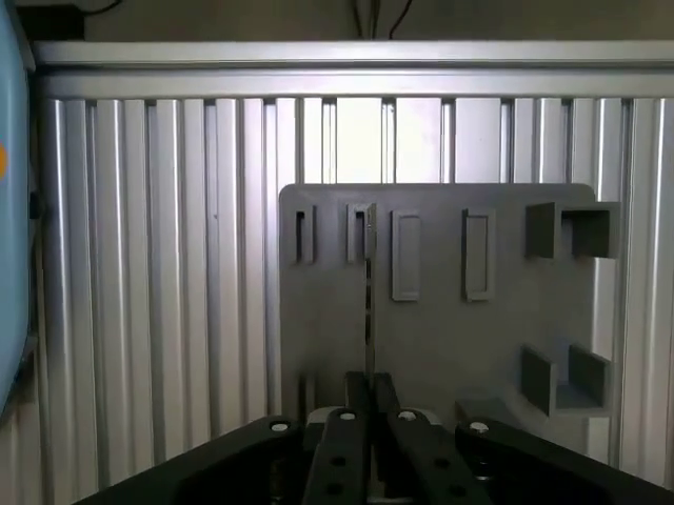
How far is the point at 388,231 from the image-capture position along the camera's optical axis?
0.269 metres

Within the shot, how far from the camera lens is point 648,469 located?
286 mm

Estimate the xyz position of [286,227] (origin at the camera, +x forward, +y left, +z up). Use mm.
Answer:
(253, 30, 18)

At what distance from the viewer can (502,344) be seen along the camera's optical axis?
273 mm

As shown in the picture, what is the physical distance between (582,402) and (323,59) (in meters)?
0.270

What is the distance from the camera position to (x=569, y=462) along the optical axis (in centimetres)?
8.5

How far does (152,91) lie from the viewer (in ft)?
0.904

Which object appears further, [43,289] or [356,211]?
[43,289]

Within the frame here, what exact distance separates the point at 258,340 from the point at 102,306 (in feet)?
0.360

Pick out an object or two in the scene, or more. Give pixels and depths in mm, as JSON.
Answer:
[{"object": "ribbed aluminium bench", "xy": [159, 264], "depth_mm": 282}, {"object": "grey slotted fixture plate", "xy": [442, 348], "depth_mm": 274}]

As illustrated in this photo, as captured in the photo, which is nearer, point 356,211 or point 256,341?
point 356,211

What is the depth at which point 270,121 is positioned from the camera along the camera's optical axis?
0.279m

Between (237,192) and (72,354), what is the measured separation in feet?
0.526

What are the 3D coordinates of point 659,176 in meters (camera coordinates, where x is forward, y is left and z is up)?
(0.278, -0.219, 0.055)

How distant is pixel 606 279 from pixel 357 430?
0.254m

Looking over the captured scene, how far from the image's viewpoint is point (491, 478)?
0.315 feet

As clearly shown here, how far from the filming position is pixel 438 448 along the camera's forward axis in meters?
0.091
